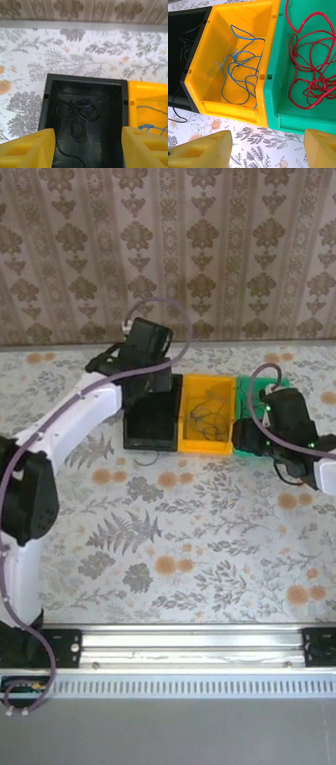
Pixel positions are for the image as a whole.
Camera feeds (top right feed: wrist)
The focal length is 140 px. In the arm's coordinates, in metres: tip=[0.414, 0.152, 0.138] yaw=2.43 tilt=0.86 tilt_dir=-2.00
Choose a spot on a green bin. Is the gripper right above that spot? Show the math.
Green bin: pixel (311, 122)
Where the gripper would land: (293, 136)
Gap right in the picture ≈ 0.028 m
Gap up in the picture ≈ 0.015 m
Picture right, in the arm's axes = (cos(yaw), sin(yaw)) = (cos(2.43), sin(2.43)) = (-0.757, 0.653)
Picture up, in the arm's axes = (-sin(yaw), cos(yaw)) = (-0.653, -0.757)
Move = gap right × picture right + gap up × picture up = 0.028 × (-0.757, 0.653) + 0.015 × (-0.653, -0.757) = (-0.031, 0.007) m
Target = tip + move = (0.414, 0.152) + (-0.031, 0.007) = (0.383, 0.159) m
Length of the move = √((-0.031)² + 0.007²) = 0.032 m
Lined up (within 0.02 m)? 0.032 ≥ 0.02, so no
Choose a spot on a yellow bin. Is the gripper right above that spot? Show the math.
Yellow bin: pixel (242, 14)
Where the gripper would land: (293, 136)
Gap right in the picture ≈ -0.059 m
Gap up in the picture ≈ 0.194 m
Picture right, in the arm's axes = (cos(yaw), sin(yaw)) = (cos(2.43), sin(2.43)) = (-0.757, 0.653)
Picture up, in the arm's axes = (-sin(yaw), cos(yaw)) = (-0.653, -0.757)
Move = gap right × picture right + gap up × picture up = -0.059 × (-0.757, 0.653) + 0.194 × (-0.653, -0.757) = (-0.082, -0.185) m
Target = tip + move = (0.414, 0.152) + (-0.082, -0.185) = (0.332, -0.033) m
Length of the move = √((-0.082)² + (-0.185)²) = 0.202 m
Lined up (within 0.02 m)? 0.202 ≥ 0.02, so no
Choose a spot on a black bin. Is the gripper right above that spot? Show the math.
Black bin: pixel (170, 99)
Where the gripper would land: (293, 136)
Gap right in the picture ≈ -0.214 m
Gap up in the picture ≈ 0.066 m
Picture right, in the arm's axes = (cos(yaw), sin(yaw)) = (cos(2.43), sin(2.43)) = (-0.757, 0.653)
Picture up, in the arm's axes = (-sin(yaw), cos(yaw)) = (-0.653, -0.757)
Move = gap right × picture right + gap up × picture up = -0.214 × (-0.757, 0.653) + 0.066 × (-0.653, -0.757) = (0.119, -0.190) m
Target = tip + move = (0.414, 0.152) + (0.119, -0.190) = (0.533, -0.038) m
Length of the move = √(0.119² + (-0.190)²) = 0.224 m
Lined up (within 0.02 m)? 0.224 ≥ 0.02, so no
